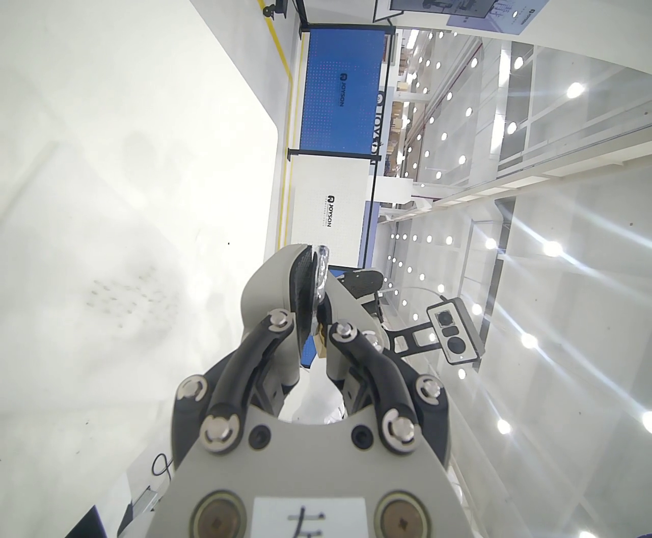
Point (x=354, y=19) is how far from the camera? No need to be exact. 2.5 meters.
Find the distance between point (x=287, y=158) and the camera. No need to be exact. 3.0 meters.
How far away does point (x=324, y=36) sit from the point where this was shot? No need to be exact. 2.7 meters.
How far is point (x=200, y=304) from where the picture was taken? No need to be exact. 0.4 meters.
